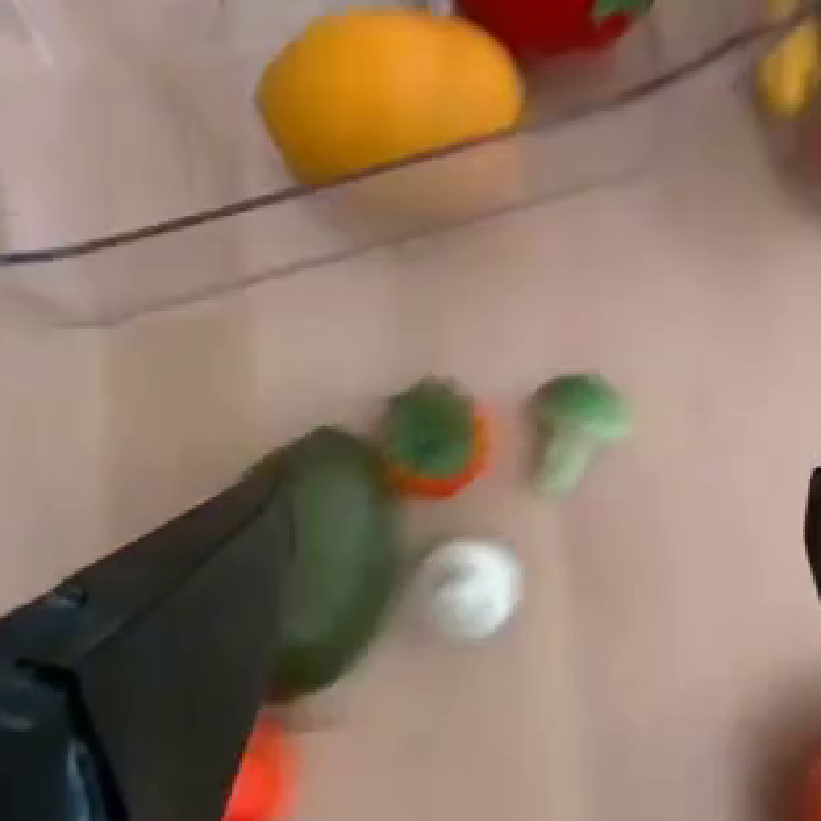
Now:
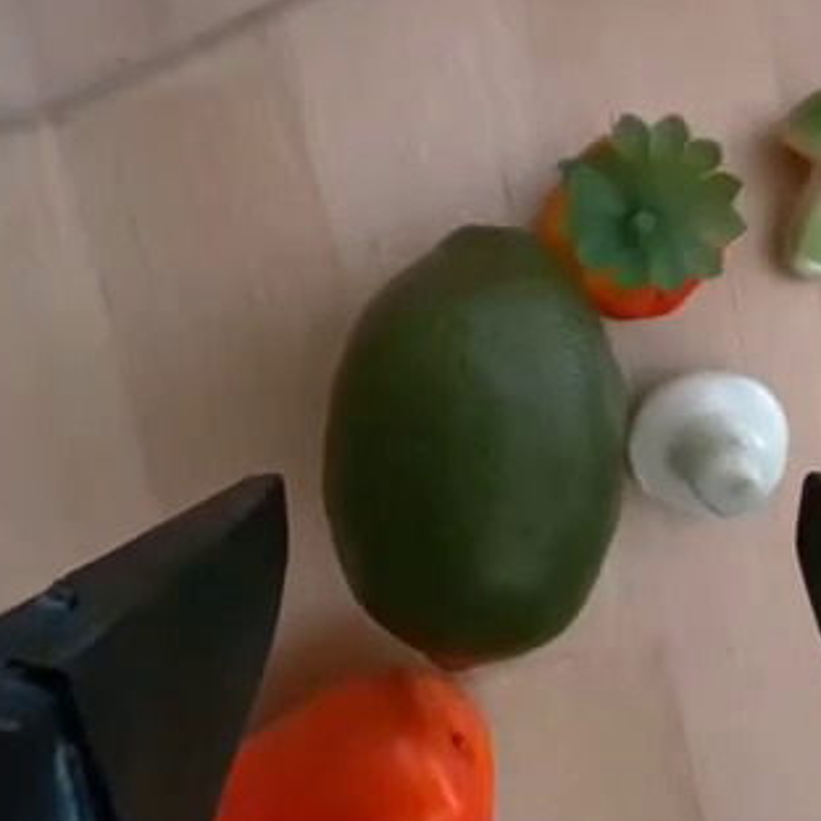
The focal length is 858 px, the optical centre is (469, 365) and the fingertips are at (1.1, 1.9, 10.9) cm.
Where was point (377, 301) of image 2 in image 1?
[263, 461]
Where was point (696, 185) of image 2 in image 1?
[460, 420]
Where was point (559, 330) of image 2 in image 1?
[363, 494]
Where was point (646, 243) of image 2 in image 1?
[424, 451]
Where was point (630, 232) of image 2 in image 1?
[417, 443]
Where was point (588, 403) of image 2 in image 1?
[377, 543]
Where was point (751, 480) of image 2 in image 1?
[496, 614]
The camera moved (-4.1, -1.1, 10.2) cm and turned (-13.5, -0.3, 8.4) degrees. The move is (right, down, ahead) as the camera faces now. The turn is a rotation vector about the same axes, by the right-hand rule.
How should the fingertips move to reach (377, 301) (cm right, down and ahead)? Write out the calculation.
In image 1: (263, 461)
Lens distortion: small
With the camera's turn undone = (263, 461) rotated by (13.5, 0.3, -8.4) degrees = (270, 287)
Parallax in x = 270 - 377 = -107 px
Pixels from centre = 270 - 469 = -199 px
Depth = (focal length × move right - pixels from centre × move ahead) / parallax = (858 × (-4.1) - (-199) × 10.2) / (-107) = (-3517.8 - (-2029.8)) / (-107) = -1488 / (-107) = 13.9 cm
Right of the camera = (x - centre x) × depth / focal length = (377 - 469) × 13.9 / 858 = -1.5 cm
Down from the camera = (y - centre y) × depth / focal length = (301 - 365) × 13.9 / 858 = -1.0 cm
Offset = (right, down, depth) - fingertips = (-1.5, -1.0, 13.9) - (1.1, 1.9, 10.9) = (-2.6, -2.9, 3.0) cm
Would closing now pinch that exact spot? no
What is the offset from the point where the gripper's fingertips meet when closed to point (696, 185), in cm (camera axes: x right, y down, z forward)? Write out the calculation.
In image 1: (460, 420)
Lens distortion: small
With the camera's turn undone = (460, 420) rotated by (13.5, 0.3, -8.4) degrees = (458, 217)
Parallax in x = 458 - 696 = -238 px
Pixels from centre = 458 - 469 = -11 px
Depth = (focal length × move right - pixels from centre × move ahead) / parallax = (858 × (-4.1) - (-11) × 10.2) / (-238) = (-3517.8 - (-112.2)) / (-238) = -3405.6 / (-238) = 14.3 cm
Right of the camera = (x - centre x) × depth / focal length = (696 - 469) × 14.3 / 858 = 3.8 cm
Down from the camera = (y - centre y) × depth / focal length = (185 - 365) × 14.3 / 858 = -3.0 cm
Offset = (right, down, depth) - fingertips = (3.8, -3.0, 14.3) - (1.1, 1.9, 10.9) = (2.7, -4.9, 3.4) cm
Would closing now pinch that exact spot? no
